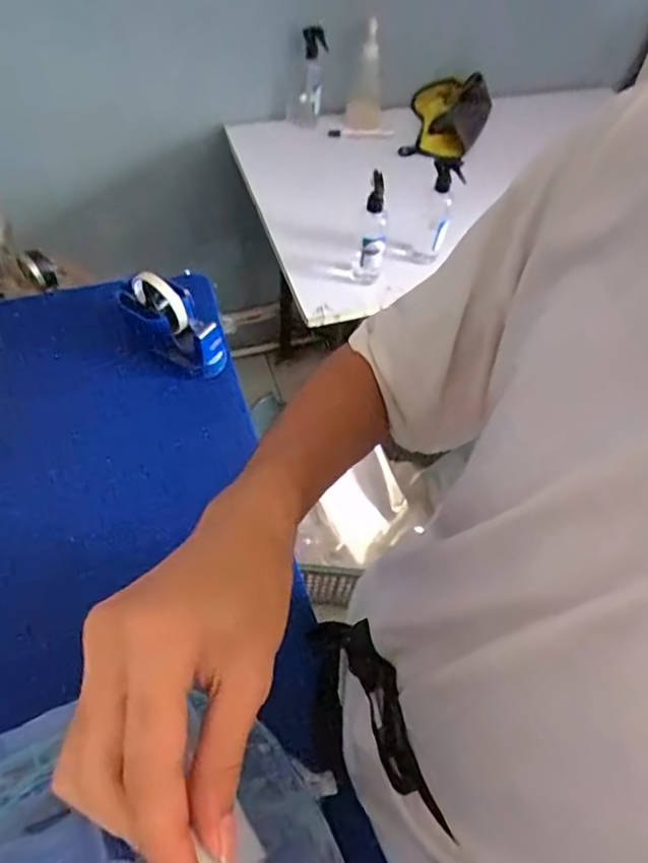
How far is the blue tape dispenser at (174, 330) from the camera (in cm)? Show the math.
Edge pixels: (126, 285), (227, 364)
Physical span ≈ 16.4 cm
Span in the image = √((227 − 126)² + (364 − 285)²) = 128 px
Focal length ≈ 590 px
Depth = focal length × physical span / span in the image = 590 × 16.4 / 128 = 75.6 cm
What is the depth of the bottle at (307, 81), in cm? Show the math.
Edge pixels: (317, 24), (300, 125)
Physical span ≈ 20.9 cm
Span in the image = √((317 − 300)² + (125 − 24)²) = 102 px
Depth = focal length × physical span / span in the image = 590 × 20.9 / 102 = 120.9 cm
